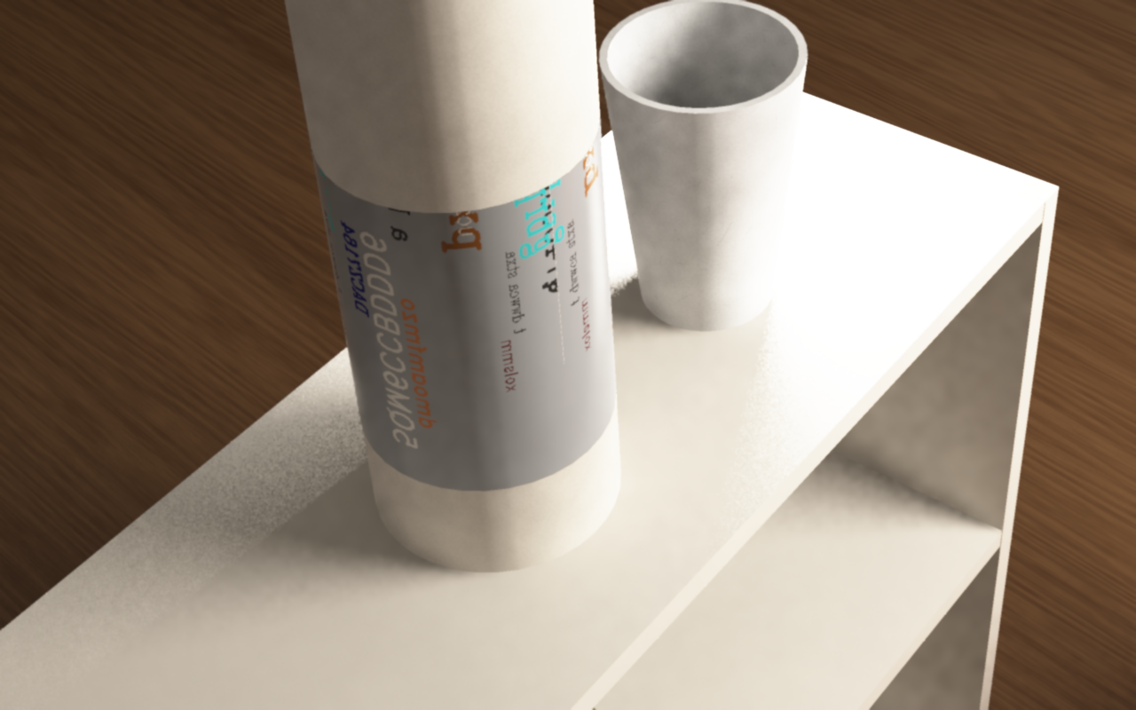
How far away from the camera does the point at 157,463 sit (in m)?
1.297

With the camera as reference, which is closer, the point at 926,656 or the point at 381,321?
the point at 381,321

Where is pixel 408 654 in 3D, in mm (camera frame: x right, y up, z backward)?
(-52, -98, -643)

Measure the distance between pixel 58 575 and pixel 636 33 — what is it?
66.4 centimetres

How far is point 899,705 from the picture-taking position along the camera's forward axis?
3.495 ft

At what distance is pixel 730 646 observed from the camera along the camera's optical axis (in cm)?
88.9

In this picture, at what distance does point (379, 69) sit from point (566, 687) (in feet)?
0.701

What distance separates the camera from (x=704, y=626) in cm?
89.9

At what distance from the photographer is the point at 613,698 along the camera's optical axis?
0.871m

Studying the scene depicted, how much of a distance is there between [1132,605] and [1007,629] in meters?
0.077

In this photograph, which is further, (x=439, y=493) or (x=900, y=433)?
(x=900, y=433)

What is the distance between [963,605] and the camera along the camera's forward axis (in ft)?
3.221

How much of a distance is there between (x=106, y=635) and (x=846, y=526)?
1.322 feet

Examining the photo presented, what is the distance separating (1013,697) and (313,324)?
0.558m

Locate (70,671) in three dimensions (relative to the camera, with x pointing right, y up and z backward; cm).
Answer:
(-16.4, -10.4, -64.6)

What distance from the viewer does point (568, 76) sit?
21.88 inches

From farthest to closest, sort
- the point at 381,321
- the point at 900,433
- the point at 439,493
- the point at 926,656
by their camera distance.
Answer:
the point at 926,656
the point at 900,433
the point at 439,493
the point at 381,321

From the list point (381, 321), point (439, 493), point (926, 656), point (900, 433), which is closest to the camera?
point (381, 321)

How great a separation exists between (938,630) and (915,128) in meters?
0.612

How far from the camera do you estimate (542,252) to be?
58.4 centimetres

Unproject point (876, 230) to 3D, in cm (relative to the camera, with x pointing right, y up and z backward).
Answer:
(12.4, 5.0, -79.2)

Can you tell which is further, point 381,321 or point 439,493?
point 439,493

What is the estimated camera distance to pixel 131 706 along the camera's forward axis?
63.4 cm
